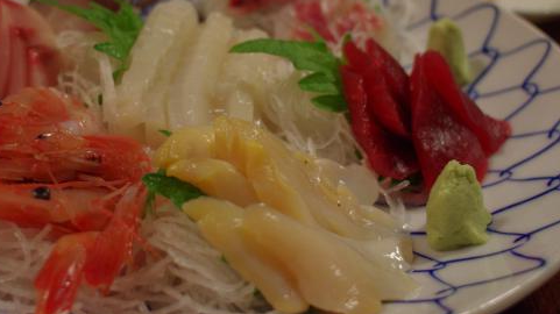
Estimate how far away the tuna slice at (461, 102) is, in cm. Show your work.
Edge pixels: (423, 53), (502, 145)
Physical size ≈ 4.7 cm
Size in the image = √((502 - 423)² + (145 - 53)²) = 121 px
Focal length ≈ 800 px
Depth = focal length · physical size / size in the image = 800 · 4.7 / 121 = 31.1 cm
